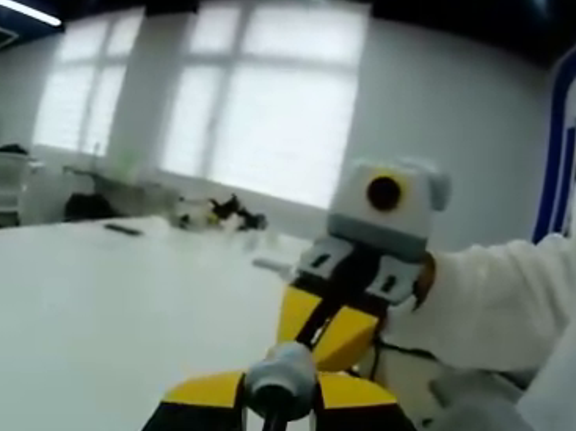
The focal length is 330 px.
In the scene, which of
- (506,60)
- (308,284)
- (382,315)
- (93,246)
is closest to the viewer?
(382,315)

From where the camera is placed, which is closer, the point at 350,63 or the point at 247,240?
the point at 247,240

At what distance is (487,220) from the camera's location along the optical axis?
2093 mm

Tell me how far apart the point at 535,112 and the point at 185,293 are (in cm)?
262.2

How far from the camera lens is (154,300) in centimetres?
74.5

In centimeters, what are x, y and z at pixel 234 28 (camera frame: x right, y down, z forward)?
(-44.2, -160.3, 249.6)

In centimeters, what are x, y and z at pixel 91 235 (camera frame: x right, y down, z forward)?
(-73.2, 7.3, 108.6)

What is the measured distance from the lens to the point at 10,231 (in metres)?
0.85

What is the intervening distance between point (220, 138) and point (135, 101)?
1013mm

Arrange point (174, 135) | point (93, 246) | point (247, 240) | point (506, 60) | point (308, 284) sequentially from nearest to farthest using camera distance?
1. point (308, 284)
2. point (93, 246)
3. point (247, 240)
4. point (506, 60)
5. point (174, 135)

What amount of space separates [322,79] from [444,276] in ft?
7.70

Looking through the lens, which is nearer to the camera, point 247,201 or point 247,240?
point 247,240

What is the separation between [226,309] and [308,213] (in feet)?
5.54

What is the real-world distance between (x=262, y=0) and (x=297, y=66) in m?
0.75

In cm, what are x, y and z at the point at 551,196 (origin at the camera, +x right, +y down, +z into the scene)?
(185.7, -14.4, 178.8)

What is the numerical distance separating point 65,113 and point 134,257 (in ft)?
10.17

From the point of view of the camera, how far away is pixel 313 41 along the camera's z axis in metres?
2.35

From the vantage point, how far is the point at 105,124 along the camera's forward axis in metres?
2.85

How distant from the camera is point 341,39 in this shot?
229.4cm

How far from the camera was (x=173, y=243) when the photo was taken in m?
1.28

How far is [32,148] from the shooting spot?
3150 mm

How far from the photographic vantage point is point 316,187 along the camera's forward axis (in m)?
2.42

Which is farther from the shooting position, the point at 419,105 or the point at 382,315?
the point at 419,105
